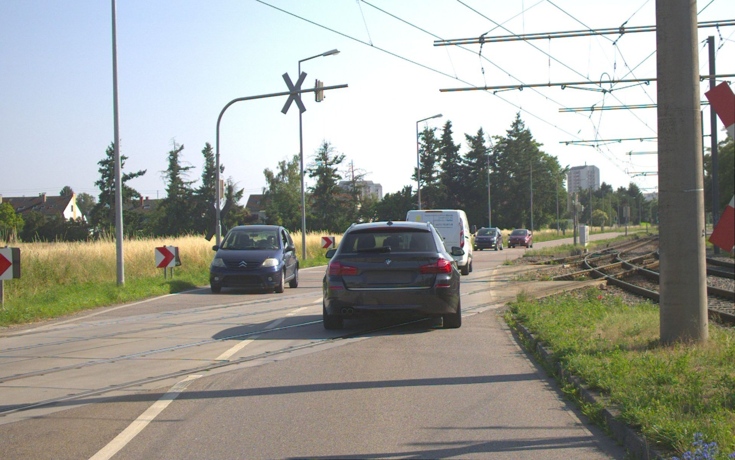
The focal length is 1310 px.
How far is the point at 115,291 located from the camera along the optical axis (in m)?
25.3

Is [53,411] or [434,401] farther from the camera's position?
[434,401]

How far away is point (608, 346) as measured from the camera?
508 inches

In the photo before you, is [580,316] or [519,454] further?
[580,316]

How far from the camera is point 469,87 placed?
136 ft

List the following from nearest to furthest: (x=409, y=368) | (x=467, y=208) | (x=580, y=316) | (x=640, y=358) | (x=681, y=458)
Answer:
(x=681, y=458)
(x=640, y=358)
(x=409, y=368)
(x=580, y=316)
(x=467, y=208)

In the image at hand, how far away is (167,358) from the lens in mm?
14020

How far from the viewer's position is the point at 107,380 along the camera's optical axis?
12052 millimetres

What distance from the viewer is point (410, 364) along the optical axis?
43.6 ft

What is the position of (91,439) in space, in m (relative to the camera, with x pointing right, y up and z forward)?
(-1.82, -1.41, 8.70)

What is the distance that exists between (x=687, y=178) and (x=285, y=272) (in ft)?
57.0

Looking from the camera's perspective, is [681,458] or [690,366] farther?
[690,366]

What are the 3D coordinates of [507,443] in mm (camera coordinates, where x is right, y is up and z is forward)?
(942, -1435, 8703)

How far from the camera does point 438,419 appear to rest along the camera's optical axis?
31.8 feet

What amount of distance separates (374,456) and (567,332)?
6436 millimetres

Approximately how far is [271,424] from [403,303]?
702 centimetres

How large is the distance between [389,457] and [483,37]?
34.4 m

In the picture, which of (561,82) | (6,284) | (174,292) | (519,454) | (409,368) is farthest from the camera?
(561,82)

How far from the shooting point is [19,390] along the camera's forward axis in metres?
11.3

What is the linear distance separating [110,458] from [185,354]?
21.0 feet

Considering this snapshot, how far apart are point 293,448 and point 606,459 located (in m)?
1.99

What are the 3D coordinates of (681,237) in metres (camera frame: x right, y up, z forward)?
(3.12, -0.12, 12.94)

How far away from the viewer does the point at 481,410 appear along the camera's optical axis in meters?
10.2
